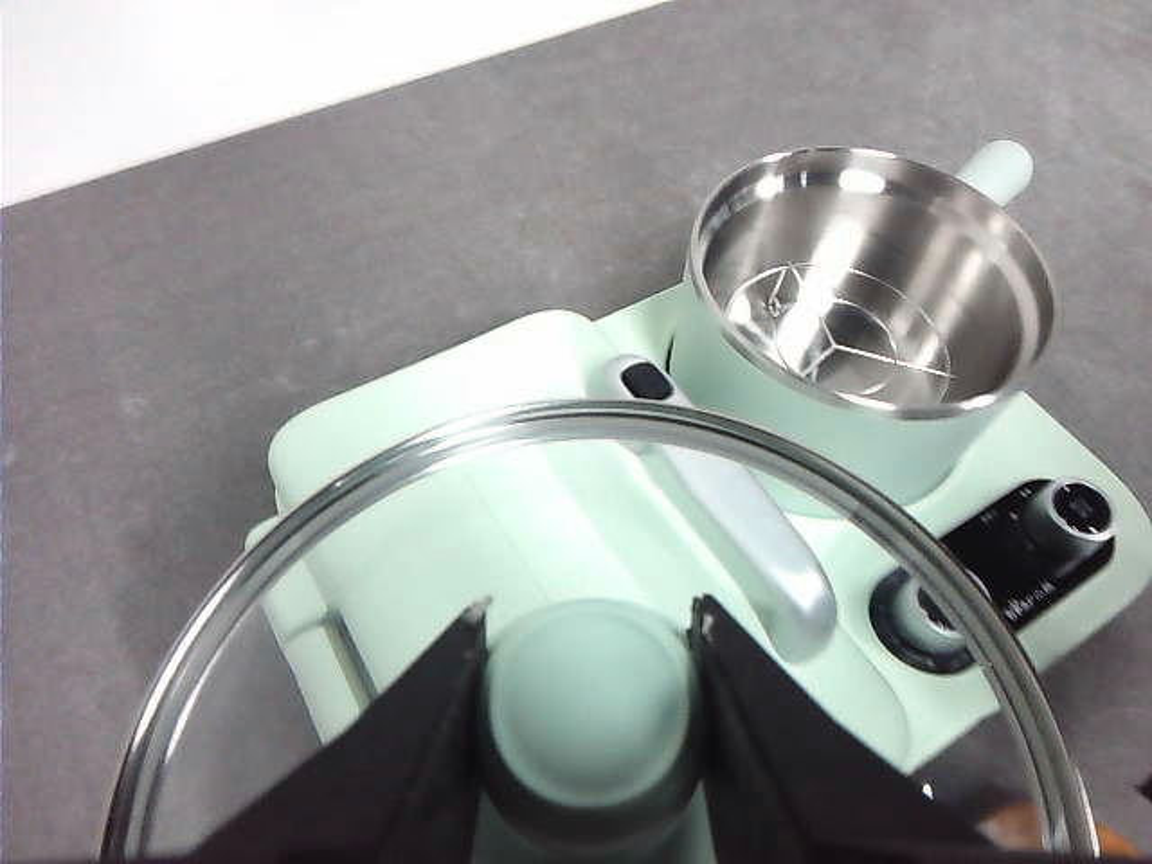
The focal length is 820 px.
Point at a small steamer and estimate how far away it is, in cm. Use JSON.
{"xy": [870, 290], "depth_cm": 40.4}
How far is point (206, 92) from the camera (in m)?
0.560
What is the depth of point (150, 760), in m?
0.141
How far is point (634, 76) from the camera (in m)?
0.649
